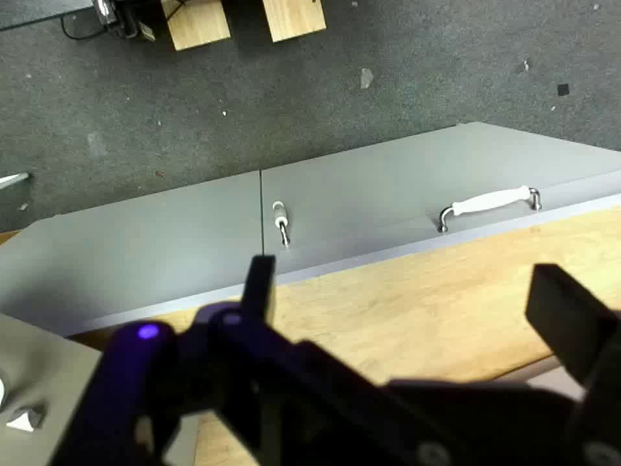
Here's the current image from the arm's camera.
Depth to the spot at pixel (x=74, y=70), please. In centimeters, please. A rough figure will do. 131 cm.
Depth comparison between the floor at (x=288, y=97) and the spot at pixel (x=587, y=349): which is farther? The floor at (x=288, y=97).
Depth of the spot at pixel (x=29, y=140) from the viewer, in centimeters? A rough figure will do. 135 cm.
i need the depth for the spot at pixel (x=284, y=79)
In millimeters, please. 1375 mm.
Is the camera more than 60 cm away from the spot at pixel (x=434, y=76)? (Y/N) Y.
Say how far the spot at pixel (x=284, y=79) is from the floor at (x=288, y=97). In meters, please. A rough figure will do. 0.05 m.
